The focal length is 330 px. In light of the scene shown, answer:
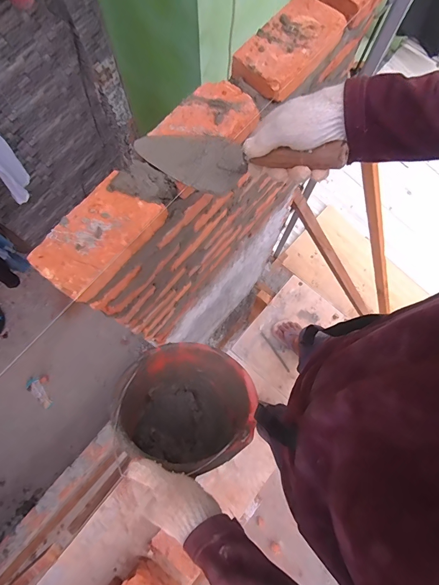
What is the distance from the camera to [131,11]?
1.46 m

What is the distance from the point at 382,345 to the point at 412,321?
0.03 meters

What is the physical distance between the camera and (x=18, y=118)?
1766 millimetres

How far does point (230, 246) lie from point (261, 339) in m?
0.46

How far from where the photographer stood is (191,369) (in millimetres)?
668

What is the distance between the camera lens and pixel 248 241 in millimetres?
1149

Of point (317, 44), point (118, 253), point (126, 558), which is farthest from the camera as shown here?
point (126, 558)

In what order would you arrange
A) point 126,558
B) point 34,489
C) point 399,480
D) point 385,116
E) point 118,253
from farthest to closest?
point 34,489 → point 126,558 → point 118,253 → point 385,116 → point 399,480

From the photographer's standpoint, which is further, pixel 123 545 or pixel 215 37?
pixel 215 37

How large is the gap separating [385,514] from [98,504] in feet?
4.30

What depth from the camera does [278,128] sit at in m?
0.37

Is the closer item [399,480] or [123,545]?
[399,480]

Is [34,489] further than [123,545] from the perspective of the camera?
Yes

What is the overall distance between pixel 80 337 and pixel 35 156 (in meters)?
1.23

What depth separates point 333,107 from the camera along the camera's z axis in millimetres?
342

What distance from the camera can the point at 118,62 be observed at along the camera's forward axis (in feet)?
5.99

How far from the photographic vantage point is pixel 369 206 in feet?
4.85

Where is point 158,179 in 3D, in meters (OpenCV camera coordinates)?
(-0.090, -0.166, 0.492)

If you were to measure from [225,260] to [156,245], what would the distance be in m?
0.52

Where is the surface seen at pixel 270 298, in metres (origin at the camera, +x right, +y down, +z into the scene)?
(0.205, 0.023, 1.342)

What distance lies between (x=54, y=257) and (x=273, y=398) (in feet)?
3.31

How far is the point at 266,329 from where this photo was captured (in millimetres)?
1327

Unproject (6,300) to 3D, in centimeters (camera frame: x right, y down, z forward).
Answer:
(-159.5, 5.8, 250.5)
